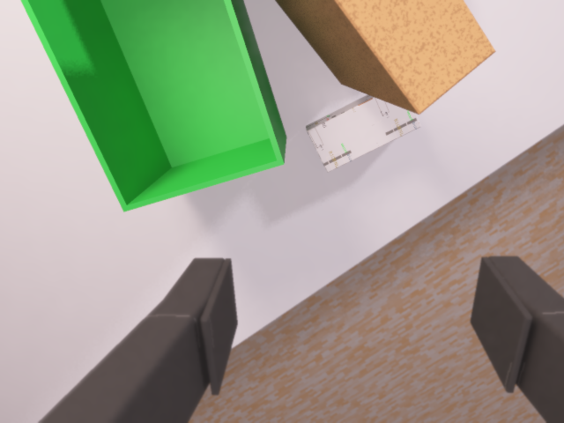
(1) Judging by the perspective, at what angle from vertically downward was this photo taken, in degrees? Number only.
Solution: 20
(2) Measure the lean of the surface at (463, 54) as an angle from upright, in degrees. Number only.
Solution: 90
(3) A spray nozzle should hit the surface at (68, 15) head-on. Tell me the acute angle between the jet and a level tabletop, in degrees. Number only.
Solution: 0
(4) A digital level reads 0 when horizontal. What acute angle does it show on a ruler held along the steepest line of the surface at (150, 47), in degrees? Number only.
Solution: 0
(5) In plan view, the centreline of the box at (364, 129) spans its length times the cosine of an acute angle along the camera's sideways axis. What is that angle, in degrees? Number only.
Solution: 28
